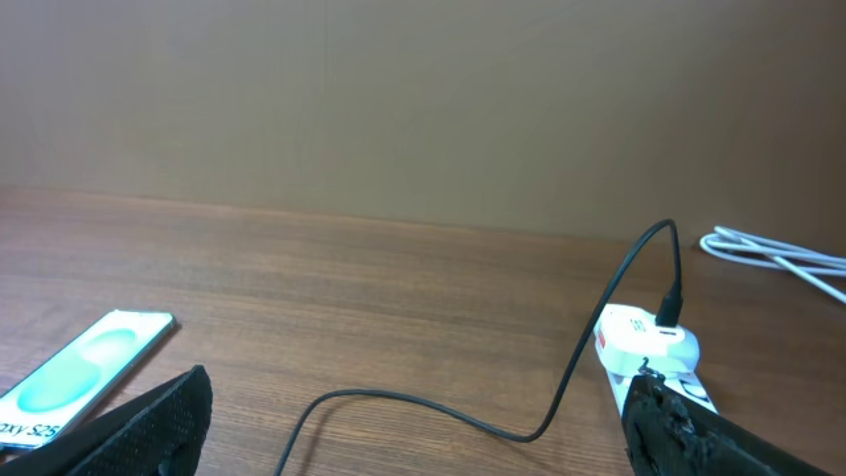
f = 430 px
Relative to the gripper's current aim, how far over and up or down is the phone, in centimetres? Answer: Left 26.7 cm / down 16.4 cm
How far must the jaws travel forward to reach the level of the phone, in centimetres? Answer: Approximately 15.6 cm
